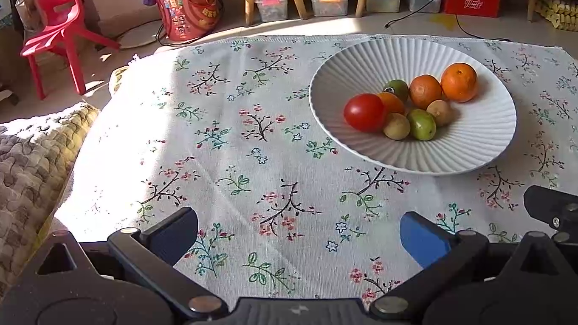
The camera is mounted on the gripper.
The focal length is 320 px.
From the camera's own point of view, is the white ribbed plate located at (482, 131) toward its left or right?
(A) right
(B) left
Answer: A
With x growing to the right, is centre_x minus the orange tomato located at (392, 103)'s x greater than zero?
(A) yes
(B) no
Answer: B
